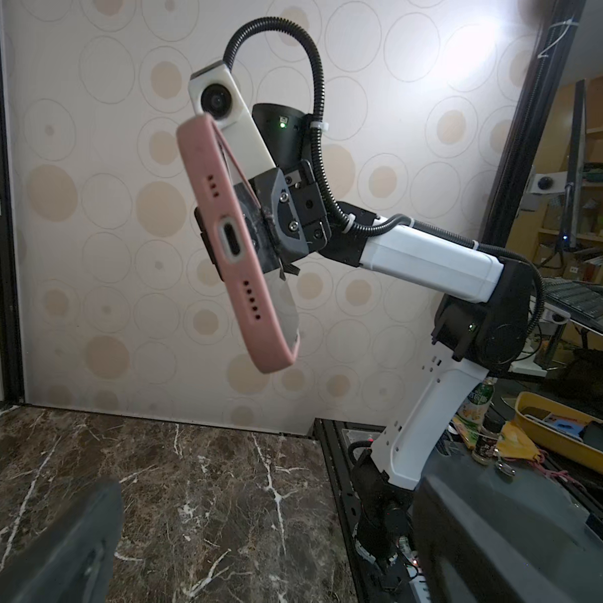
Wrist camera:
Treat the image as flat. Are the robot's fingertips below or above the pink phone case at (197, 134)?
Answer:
below
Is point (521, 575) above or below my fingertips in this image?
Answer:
below
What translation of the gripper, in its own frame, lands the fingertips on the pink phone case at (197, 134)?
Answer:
1 inch left, 3 inches up, 1 inch forward
